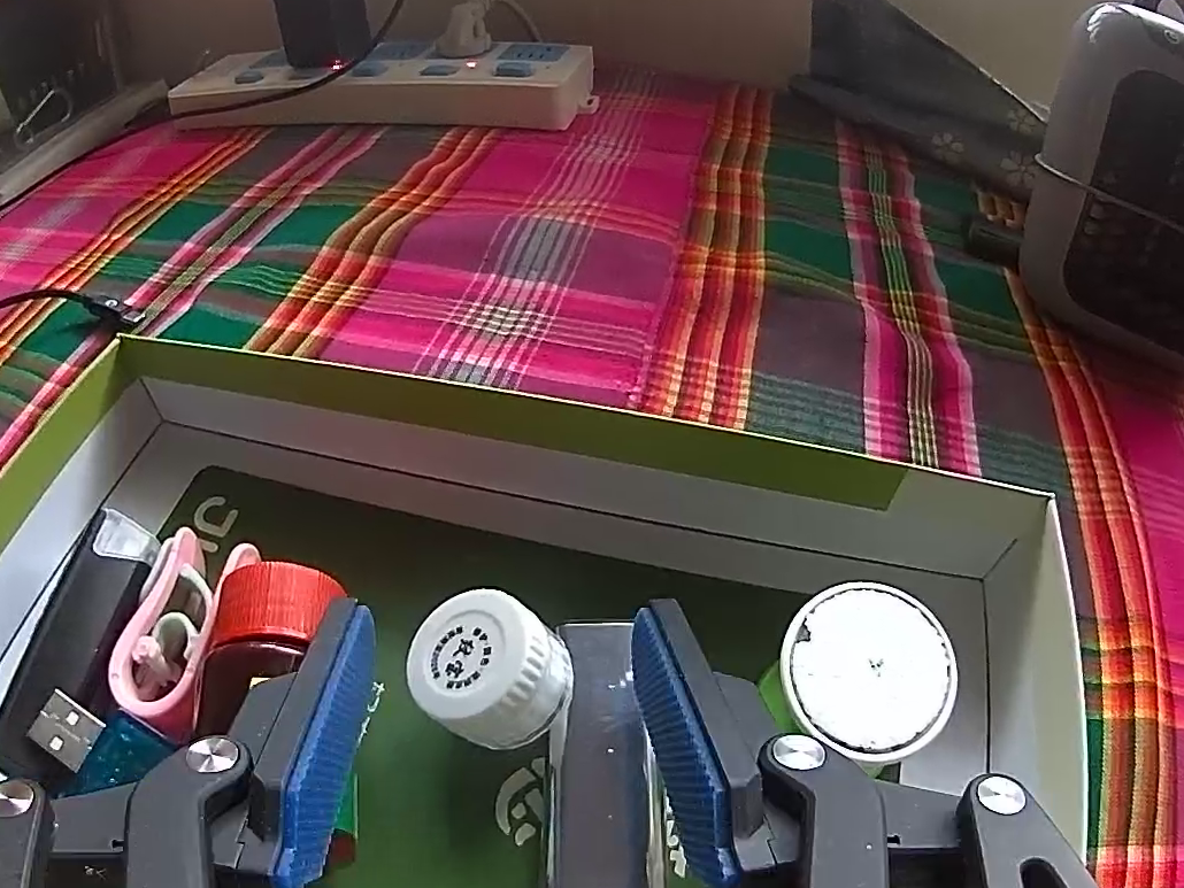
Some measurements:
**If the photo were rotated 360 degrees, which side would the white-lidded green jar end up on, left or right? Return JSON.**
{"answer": "right"}

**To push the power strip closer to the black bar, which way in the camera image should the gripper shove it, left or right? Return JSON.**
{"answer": "right"}

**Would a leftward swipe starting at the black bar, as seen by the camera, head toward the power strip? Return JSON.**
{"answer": "yes"}

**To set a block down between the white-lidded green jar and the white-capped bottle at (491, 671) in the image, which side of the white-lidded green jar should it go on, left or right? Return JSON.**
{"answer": "left"}

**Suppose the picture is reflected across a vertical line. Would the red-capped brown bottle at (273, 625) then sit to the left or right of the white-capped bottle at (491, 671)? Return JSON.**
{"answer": "right"}

